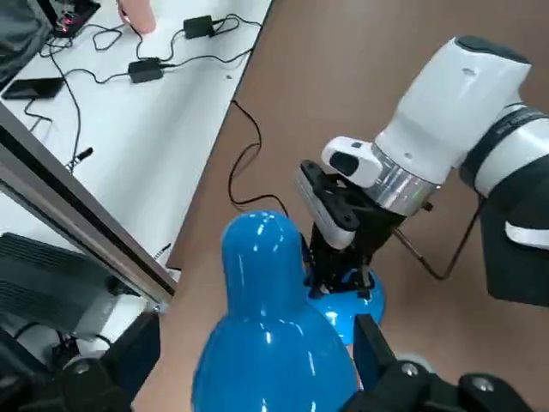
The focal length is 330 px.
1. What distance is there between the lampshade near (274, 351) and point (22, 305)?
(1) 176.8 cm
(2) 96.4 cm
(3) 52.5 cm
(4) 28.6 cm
3
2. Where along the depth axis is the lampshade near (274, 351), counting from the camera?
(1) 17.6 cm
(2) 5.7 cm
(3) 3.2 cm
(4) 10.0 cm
1
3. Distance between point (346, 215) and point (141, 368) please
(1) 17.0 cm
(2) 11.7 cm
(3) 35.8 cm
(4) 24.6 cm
4
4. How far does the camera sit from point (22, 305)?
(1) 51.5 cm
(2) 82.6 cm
1
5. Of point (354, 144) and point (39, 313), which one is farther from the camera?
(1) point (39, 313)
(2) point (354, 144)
1
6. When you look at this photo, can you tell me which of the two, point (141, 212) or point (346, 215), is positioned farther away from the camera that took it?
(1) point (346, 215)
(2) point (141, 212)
2
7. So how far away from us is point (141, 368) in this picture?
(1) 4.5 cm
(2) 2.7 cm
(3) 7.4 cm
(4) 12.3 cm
4
